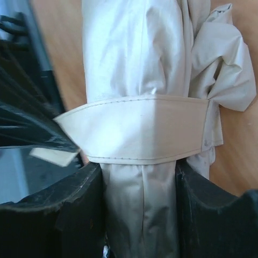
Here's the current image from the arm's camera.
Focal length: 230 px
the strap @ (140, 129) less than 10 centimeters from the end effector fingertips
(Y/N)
Y

